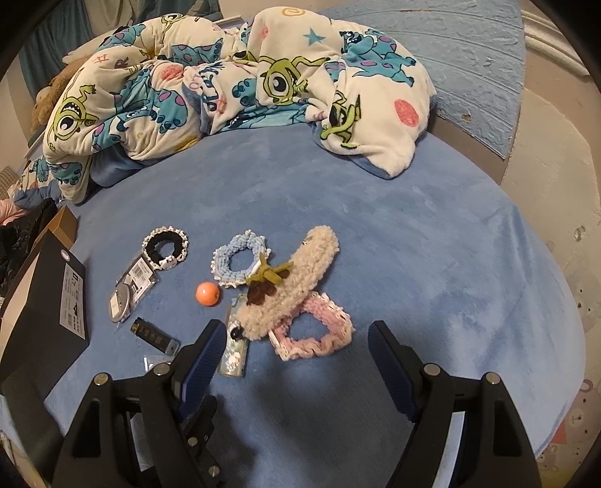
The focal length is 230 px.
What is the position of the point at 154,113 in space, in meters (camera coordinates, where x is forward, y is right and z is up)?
(0.450, -0.391, 0.402)

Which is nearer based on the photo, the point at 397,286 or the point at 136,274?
the point at 397,286

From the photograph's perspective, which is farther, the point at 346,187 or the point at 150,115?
the point at 150,115

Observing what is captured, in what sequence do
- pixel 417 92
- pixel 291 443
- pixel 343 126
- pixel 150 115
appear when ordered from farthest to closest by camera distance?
pixel 150 115
pixel 417 92
pixel 343 126
pixel 291 443

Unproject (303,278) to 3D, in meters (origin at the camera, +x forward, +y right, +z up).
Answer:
(0.181, 0.006, -0.015)

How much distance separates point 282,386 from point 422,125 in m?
0.420

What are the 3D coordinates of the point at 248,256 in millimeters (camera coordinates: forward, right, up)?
(243, -51, 3)

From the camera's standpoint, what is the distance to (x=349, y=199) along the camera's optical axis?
10.60 inches

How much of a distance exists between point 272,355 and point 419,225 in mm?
197

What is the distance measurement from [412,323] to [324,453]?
12.6 centimetres

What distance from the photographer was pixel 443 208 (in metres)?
0.230

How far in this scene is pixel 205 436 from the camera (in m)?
0.114

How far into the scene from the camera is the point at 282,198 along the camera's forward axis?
29.8 centimetres

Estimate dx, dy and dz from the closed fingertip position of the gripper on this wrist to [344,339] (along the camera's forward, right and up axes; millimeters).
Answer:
(28, 34, -21)

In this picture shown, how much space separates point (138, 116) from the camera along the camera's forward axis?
1.382 ft

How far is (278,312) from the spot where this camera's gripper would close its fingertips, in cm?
4.6

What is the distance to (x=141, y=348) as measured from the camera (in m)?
0.204

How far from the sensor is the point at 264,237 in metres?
0.244

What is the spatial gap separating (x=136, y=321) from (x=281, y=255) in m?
0.189

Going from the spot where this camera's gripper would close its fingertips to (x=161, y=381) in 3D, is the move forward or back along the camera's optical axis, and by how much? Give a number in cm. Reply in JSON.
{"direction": "back", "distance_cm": 6.7}

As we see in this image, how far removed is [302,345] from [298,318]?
0.128ft

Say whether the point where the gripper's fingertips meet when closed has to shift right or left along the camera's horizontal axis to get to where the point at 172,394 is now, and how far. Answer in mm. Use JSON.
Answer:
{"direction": "left", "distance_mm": 43}

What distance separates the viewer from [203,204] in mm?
333

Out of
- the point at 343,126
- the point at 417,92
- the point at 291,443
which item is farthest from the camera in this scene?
the point at 417,92

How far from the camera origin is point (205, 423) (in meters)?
0.121

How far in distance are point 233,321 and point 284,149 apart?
1.040ft

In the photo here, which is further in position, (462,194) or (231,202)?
(231,202)
